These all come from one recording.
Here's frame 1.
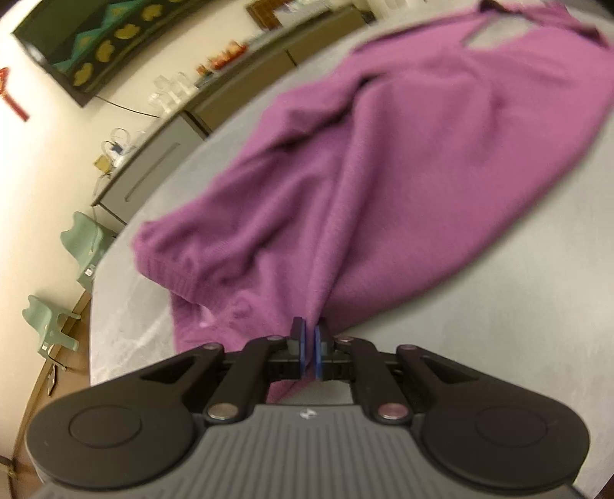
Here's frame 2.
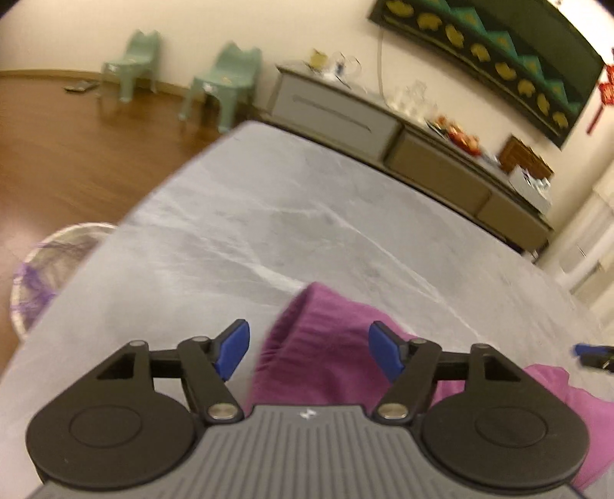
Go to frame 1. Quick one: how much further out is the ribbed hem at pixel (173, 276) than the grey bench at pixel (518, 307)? ~61mm
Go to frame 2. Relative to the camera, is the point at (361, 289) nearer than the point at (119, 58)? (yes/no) Yes
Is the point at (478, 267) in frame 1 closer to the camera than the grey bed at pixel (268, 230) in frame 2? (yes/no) Yes
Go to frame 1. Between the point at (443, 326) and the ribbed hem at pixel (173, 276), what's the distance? ~177mm
